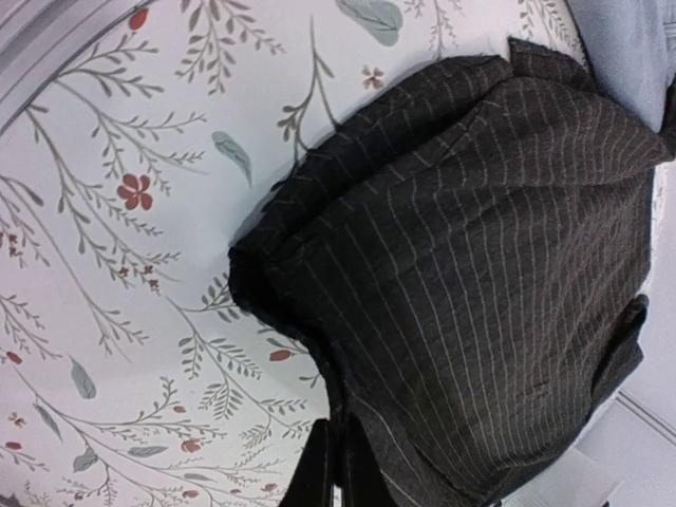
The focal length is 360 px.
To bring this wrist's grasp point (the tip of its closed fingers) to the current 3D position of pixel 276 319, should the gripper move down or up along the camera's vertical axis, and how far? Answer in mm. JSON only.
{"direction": "up", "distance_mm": 23}

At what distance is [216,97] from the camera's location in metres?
0.12

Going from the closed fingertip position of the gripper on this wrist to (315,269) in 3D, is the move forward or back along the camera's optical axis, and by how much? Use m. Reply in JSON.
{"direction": "forward", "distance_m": 0.059}

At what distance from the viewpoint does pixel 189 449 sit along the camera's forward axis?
0.567 feet

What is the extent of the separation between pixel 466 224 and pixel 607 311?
0.32 m

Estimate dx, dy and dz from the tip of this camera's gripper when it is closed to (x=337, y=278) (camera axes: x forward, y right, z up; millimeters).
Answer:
(65, 1, 39)

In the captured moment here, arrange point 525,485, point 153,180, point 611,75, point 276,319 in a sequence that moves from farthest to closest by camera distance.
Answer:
point 525,485, point 611,75, point 276,319, point 153,180

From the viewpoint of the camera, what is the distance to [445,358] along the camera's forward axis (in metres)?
0.22

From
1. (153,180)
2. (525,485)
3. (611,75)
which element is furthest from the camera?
(525,485)

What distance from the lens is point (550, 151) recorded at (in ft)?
0.54

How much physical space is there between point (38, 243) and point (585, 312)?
438mm

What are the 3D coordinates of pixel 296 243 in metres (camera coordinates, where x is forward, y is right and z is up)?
(0.146, -0.016, 0.002)

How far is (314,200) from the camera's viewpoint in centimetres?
14.3

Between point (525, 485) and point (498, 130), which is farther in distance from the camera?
point (525, 485)

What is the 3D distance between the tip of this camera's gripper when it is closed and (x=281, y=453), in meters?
0.14

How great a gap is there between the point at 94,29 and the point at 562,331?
0.40m

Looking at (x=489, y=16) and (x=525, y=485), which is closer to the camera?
(x=489, y=16)

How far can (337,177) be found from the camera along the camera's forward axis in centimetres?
14.3

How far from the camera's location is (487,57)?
0.15 meters

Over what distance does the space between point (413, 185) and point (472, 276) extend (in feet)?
0.24

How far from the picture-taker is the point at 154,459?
16.6cm

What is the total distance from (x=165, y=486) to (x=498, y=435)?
32.3cm

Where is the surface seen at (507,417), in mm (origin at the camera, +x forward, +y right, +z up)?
(317, 179, -175)

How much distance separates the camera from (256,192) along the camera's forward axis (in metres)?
0.14

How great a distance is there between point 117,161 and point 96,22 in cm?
5.1

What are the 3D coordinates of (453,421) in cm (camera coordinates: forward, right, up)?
(26.2, 9.7, -14.2)

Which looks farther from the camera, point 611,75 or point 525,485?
point 525,485
